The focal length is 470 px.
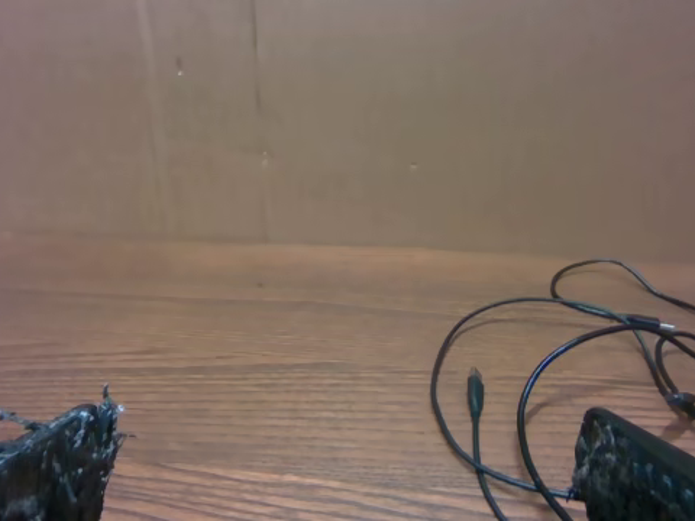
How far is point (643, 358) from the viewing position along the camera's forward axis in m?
0.41

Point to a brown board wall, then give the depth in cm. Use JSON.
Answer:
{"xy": [355, 117], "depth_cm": 57.3}

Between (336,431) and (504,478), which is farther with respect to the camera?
(336,431)

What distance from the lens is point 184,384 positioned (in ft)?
1.26

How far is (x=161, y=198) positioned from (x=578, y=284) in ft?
1.79

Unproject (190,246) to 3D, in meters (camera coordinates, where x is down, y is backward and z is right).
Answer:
(-0.019, -0.636, -0.212)

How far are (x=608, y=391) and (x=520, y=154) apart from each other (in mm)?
304

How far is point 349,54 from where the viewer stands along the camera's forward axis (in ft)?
1.79

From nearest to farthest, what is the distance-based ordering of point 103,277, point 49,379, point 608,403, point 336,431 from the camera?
point 336,431 → point 608,403 → point 49,379 → point 103,277

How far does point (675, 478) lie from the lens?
0.224 feet

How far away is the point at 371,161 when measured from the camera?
0.59 m

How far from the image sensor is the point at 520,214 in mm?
599

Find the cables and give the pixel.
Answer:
[474, 391]

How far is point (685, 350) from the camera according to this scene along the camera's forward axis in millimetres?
419

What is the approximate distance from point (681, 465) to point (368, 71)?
1.784ft

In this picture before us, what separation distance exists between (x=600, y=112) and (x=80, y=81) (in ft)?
2.09

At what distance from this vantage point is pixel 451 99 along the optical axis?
551 mm

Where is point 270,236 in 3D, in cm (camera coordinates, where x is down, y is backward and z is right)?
(-3.3, -65.0, -10.7)

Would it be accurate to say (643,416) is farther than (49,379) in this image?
No
